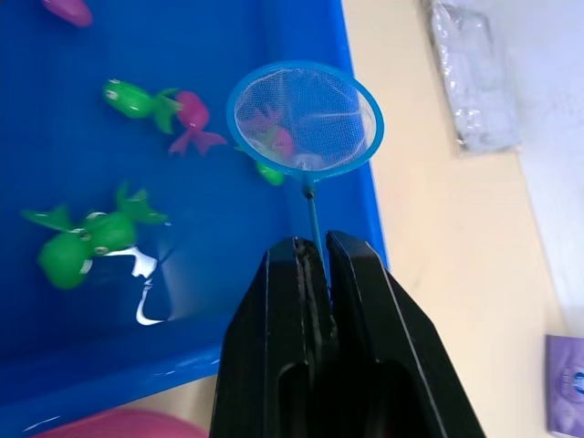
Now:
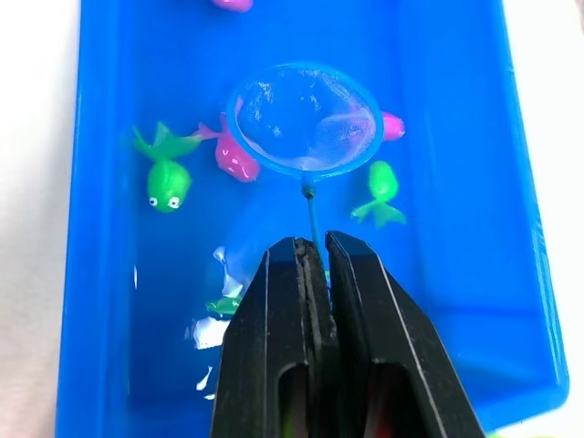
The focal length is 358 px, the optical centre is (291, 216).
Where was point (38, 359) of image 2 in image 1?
out of view
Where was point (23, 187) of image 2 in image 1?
out of view
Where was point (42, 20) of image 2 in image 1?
out of view
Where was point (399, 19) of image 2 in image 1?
out of view
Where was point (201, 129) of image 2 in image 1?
moved
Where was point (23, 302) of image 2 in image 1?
out of view
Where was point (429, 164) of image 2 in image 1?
hidden
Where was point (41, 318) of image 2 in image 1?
out of view
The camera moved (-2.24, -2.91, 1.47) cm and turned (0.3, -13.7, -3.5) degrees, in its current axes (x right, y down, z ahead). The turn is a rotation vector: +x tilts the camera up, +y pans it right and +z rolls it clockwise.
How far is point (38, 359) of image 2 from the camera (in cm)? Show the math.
In image 1: out of view, so can't triangulate
Estimated depth ≈ 14.0 cm
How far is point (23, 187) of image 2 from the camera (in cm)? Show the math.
In image 1: out of view, so can't triangulate
Estimated depth ≈ 14.8 cm
